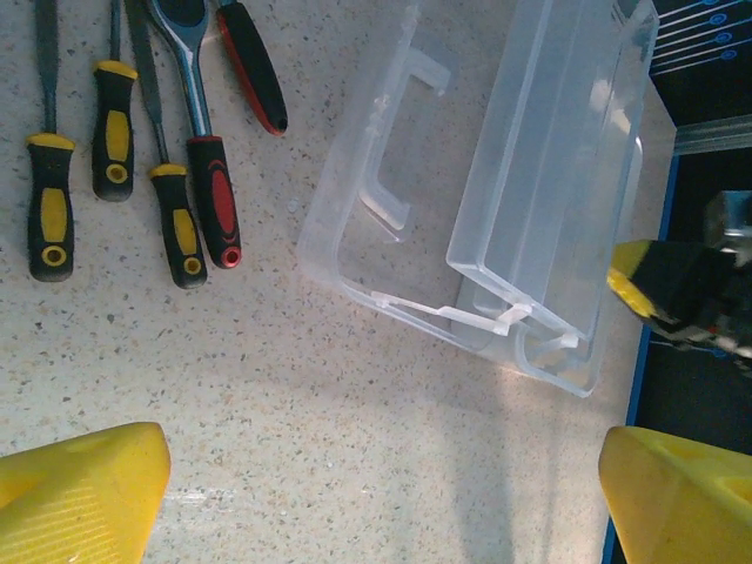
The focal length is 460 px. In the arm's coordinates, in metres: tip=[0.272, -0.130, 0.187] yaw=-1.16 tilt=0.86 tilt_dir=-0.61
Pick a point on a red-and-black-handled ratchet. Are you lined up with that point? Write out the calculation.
Red-and-black-handled ratchet: at (210, 195)
Spot straight below the gripper: (129, 335)
Offset right in the image ≈ 0.035 m
Offset up in the image ≈ 0.068 m
Image right, in the arm's axes = (cos(yaw), sin(yaw)) = (cos(-1.16), sin(-1.16)) = (0.399, -0.917)
Image up, in the arm's axes = (-sin(yaw), cos(yaw)) = (0.917, 0.399)
Move = offset right × image right + offset up × image up = 0.035 × (0.399, -0.917) + 0.068 × (0.917, 0.399) = (0.076, -0.005) m
Goal = tip + move = (0.272, -0.130) + (0.076, -0.005) = (0.348, -0.135) m
Length of the move = √(0.076² + (-0.005)²) = 0.076 m
Lined up (within 0.02 m)? 0.076 ≥ 0.02, so no
